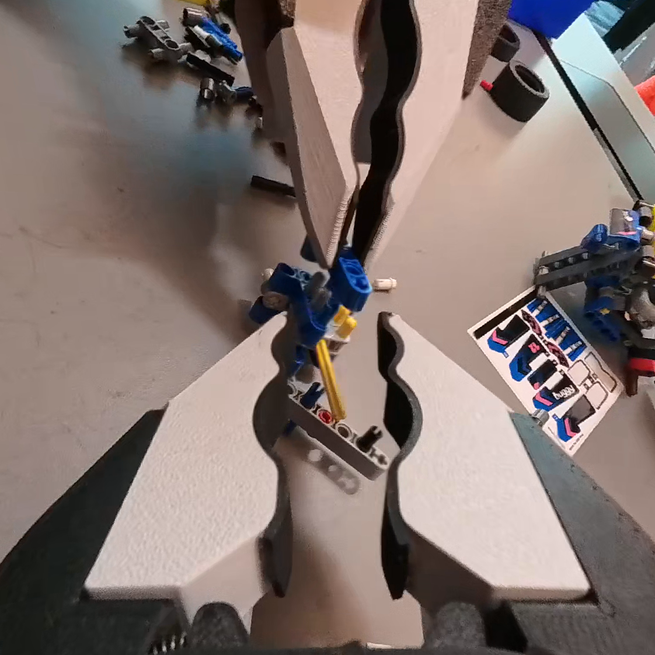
Prompt: how far away is the blue beam located at (350, 281) from the camera in this shot
Response: Approximately 5.6 inches.

Prompt: distance from camera to the spot at pixel (455, 207)?
Response: Approximately 11.4 inches.

Prompt: Camera distance of the spot at pixel (332, 321)?
Response: Approximately 6.5 inches.

Prompt: Estimate the real-world distance between the blue beam located at (350, 281) and the spot at pixel (135, 505).
Response: Approximately 3.5 inches.

Prompt: how far apart the spot at pixel (509, 239) and the spot at pixel (241, 317)
Response: Approximately 7.6 inches.

Prompt: Roughly how far is the spot at pixel (455, 207) from the spot at pixel (331, 299) in the actual scene?
Response: Approximately 6.8 inches.

Prompt: Compute the norm of the vector from the spot at pixel (332, 321) to the spot at pixel (422, 439).
Response: Approximately 3.3 inches.

